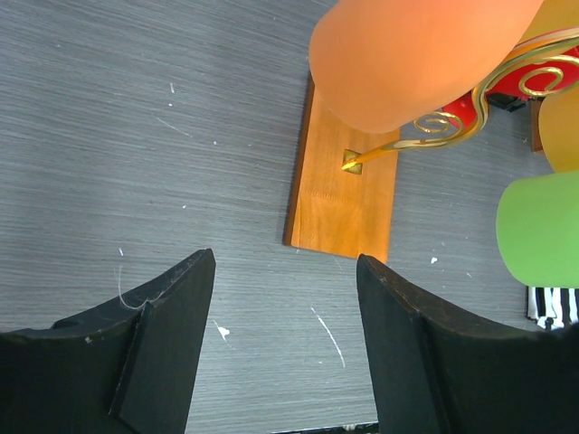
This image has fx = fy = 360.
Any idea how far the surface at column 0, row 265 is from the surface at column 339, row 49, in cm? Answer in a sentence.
The distance from the surface at column 0, row 265 to the surface at column 339, row 49 is 30.6 centimeters.

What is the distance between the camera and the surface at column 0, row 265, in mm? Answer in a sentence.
The camera is separated from the surface at column 0, row 265 by 283 millimeters.

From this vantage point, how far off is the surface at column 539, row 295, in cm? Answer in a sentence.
Along the camera's viewing axis, the surface at column 539, row 295 is 50.7 centimeters out.

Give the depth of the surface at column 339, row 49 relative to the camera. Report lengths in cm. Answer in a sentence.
In camera coordinates, the surface at column 339, row 49 has a depth of 18.2 centimeters.

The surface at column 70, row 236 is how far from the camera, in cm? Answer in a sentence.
The z-distance from the camera to the surface at column 70, row 236 is 30.4 centimeters.

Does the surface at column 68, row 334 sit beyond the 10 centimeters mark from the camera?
no

